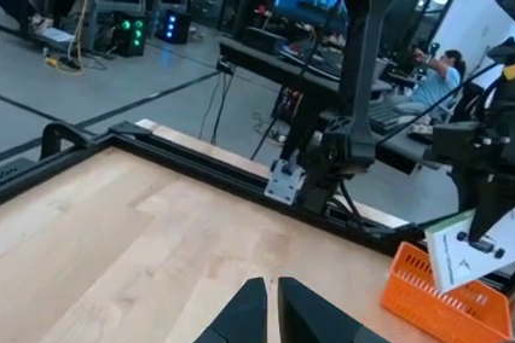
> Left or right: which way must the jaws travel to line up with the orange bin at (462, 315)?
Right, judging by the image.
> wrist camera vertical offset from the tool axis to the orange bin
Shift 8.1 in down to line up.
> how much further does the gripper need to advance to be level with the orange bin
The orange bin is 11.7 in ahead.
